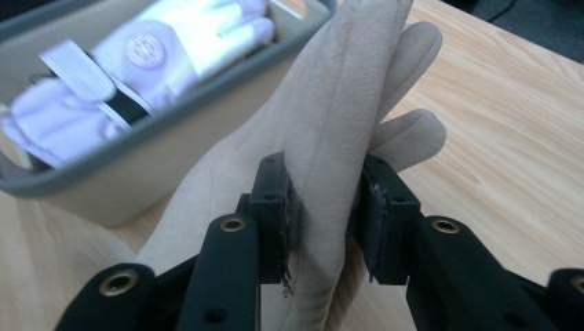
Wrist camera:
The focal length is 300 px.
(1) If I'm looking through this camera, how far away is pixel (407, 145)? (Unit: centimetres)
Solution: 10.2 cm
(2) If I'm looking through this camera, how far away is pixel (314, 128)? (Unit: centimetres)
Solution: 8.6 cm
(3) If I'm looking through this camera, how far away is pixel (167, 233)? (Unit: centimetres)
Solution: 11.2 cm
